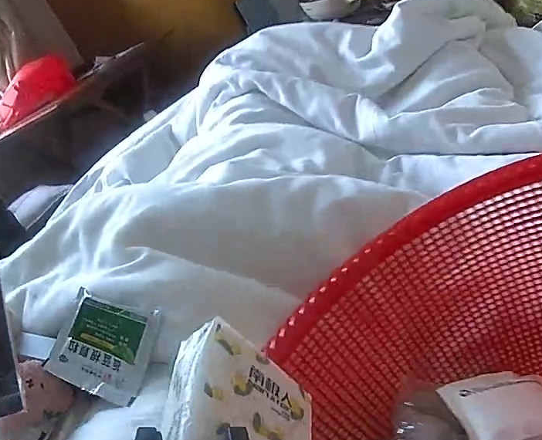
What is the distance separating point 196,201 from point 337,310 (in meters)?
0.15

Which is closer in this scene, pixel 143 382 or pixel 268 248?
pixel 143 382

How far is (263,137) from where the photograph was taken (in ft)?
1.96

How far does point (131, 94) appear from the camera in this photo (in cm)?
192.1

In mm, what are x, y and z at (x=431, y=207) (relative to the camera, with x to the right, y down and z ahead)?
(101, -11, 288)

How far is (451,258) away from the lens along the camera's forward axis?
28.8cm

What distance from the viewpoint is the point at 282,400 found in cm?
14.2

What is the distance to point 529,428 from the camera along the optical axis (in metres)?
0.21

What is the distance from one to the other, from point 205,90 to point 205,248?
1.727 ft

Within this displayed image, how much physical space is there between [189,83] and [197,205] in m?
1.96

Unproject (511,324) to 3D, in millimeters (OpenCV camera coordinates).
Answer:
(161, 60, 280)

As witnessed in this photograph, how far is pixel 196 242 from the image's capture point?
0.35m

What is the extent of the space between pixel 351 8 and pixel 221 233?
5.945ft

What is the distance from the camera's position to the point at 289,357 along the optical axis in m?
0.27

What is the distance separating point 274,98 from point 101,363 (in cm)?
50.2

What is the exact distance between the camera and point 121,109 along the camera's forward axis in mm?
1862

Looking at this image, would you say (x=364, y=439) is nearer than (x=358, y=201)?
Yes

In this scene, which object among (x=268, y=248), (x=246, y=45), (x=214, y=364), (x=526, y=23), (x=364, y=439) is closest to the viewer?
(x=214, y=364)

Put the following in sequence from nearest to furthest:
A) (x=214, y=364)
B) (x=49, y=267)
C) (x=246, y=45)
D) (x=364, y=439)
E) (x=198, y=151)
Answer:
(x=214, y=364) → (x=364, y=439) → (x=49, y=267) → (x=198, y=151) → (x=246, y=45)

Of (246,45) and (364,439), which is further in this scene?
(246,45)

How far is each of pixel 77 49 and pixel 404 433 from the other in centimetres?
269.8

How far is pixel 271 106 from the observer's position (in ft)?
2.29

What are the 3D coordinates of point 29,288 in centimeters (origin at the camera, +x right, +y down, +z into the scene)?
(-21.8, 5.7, 38.8)
